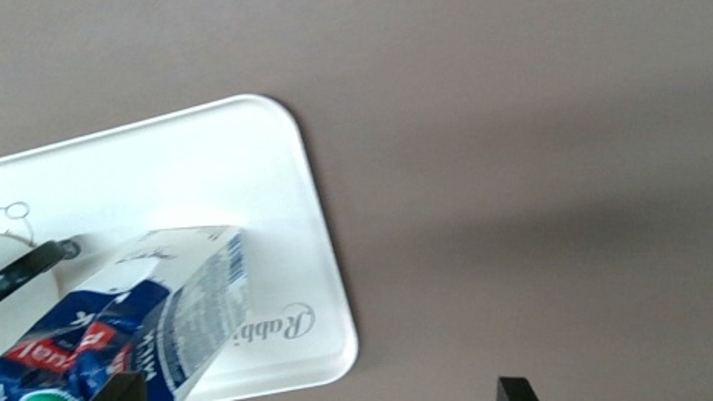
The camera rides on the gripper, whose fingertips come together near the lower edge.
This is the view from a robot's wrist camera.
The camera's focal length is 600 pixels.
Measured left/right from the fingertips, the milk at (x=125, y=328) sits 0.10 m left.
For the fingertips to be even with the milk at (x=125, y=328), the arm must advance 0.12 m.
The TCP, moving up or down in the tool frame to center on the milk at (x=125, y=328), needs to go 0.03 m down.
